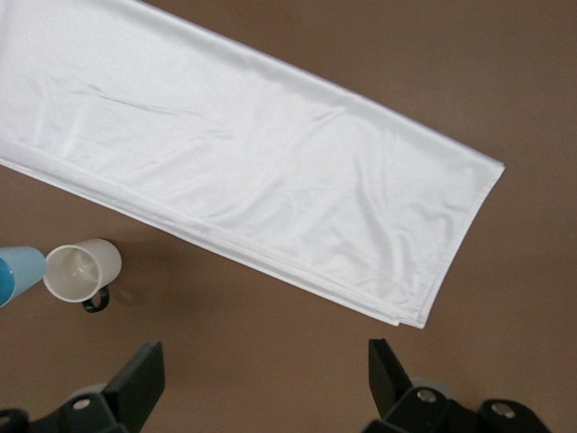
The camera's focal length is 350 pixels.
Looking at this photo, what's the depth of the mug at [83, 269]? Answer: 63.1 cm
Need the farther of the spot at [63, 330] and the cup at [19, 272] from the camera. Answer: the spot at [63, 330]
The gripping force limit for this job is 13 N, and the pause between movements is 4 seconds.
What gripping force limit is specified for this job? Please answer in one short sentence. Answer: The gripping force limit is 13 N.
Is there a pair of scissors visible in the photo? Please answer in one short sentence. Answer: No, there is no pair of scissors visible in the photo.
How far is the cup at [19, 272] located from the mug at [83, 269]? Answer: 13.7 cm
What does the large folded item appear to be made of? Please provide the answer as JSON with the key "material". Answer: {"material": "fabric"}
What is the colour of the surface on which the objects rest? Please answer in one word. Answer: Brown
